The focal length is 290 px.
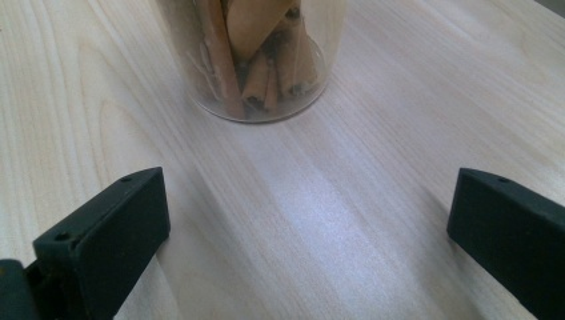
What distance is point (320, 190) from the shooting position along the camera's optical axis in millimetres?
103

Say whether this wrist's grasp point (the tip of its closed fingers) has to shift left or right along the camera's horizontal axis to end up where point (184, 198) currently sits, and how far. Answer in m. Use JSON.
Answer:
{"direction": "left", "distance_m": 0.043}

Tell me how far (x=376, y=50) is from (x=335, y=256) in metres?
0.096

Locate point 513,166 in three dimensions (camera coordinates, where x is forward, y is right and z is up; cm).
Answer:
(10.7, 8.6, -0.2)

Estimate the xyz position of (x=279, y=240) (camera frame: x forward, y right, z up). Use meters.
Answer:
(0.095, -0.001, -0.027)

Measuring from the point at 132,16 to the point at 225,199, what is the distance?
111 mm

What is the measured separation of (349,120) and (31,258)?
11.8cm

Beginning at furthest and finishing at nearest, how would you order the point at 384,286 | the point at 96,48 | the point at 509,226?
the point at 96,48, the point at 384,286, the point at 509,226

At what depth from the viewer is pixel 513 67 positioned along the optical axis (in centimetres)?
12.9

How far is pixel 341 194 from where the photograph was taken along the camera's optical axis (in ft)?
0.336

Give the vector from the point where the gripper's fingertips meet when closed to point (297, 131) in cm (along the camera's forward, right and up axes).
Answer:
(0.2, -0.3, 1.8)

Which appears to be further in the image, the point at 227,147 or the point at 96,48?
the point at 96,48

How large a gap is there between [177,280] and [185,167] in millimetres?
39

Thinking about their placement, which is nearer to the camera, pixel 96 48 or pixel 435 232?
pixel 435 232

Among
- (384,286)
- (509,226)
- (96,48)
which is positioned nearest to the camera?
(509,226)

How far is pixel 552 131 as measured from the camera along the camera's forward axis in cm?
11.4

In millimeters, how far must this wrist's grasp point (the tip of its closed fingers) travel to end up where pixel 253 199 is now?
23

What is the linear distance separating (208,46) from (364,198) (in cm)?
7.2

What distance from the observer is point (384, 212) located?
0.326 ft

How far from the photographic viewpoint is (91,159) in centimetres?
10.9

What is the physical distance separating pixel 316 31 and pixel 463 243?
0.257ft

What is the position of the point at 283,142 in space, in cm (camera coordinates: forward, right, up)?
(11.2, 0.0, 0.7)

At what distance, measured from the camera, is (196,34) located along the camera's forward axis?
8.8 centimetres

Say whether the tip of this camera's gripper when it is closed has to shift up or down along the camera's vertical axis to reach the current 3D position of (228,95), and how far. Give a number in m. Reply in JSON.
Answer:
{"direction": "up", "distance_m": 0.030}

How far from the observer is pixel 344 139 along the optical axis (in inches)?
4.42

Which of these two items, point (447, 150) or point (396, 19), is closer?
point (447, 150)

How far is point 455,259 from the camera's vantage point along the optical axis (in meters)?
0.092
